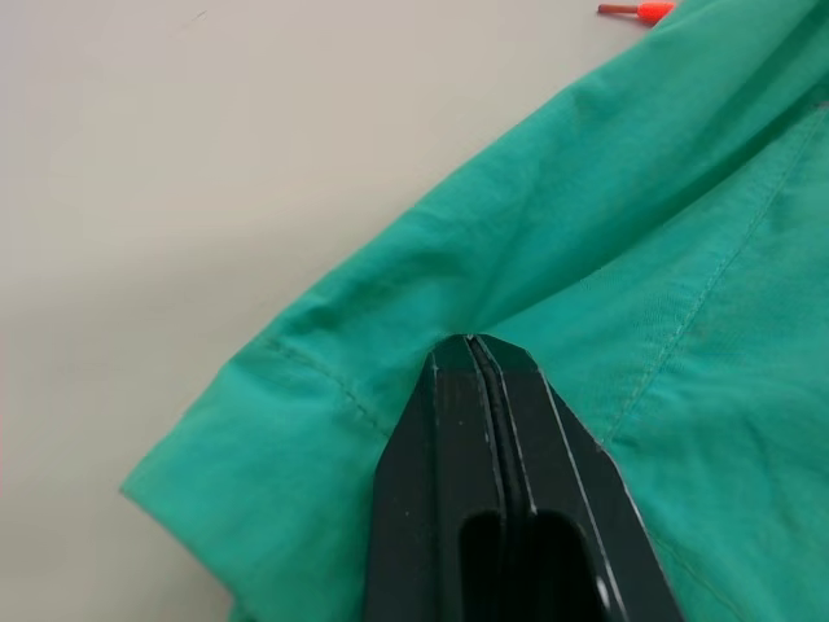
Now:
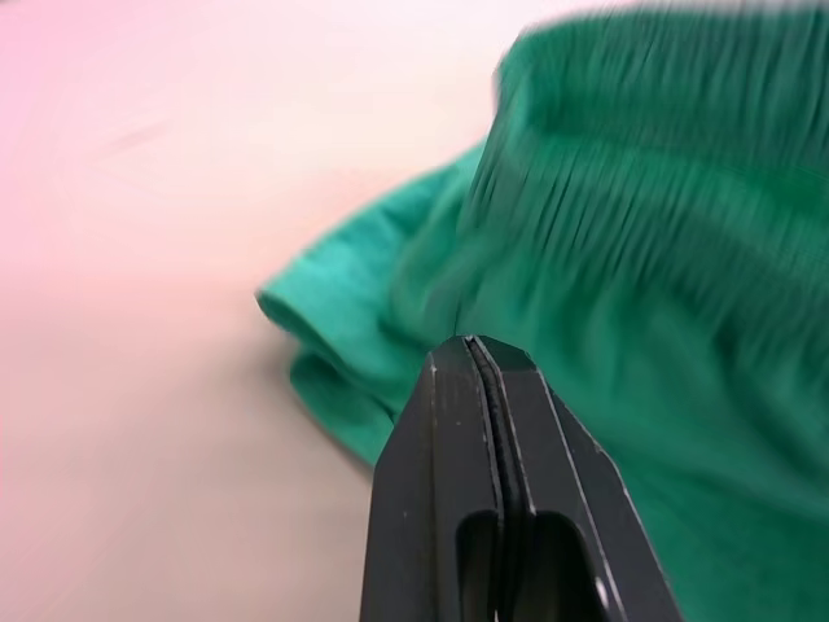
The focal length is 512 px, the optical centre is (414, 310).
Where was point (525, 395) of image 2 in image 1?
on the gripper
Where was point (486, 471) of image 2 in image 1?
on the gripper
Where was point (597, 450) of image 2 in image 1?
on the gripper
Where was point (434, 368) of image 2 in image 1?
on the gripper
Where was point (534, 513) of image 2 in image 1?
on the gripper
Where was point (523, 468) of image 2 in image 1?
on the gripper
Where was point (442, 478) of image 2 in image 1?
on the gripper
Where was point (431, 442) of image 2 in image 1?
on the gripper
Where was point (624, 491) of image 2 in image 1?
on the gripper
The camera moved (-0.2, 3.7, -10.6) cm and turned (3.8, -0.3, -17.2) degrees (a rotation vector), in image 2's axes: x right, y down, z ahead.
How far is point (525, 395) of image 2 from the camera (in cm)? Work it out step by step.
Same point in image 1: it moves with the camera, so can't triangulate
Depth by eye ≈ 7.0 cm
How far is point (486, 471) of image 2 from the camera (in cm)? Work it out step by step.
Same point in image 1: it moves with the camera, so can't triangulate
Depth by eye ≈ 6.1 cm
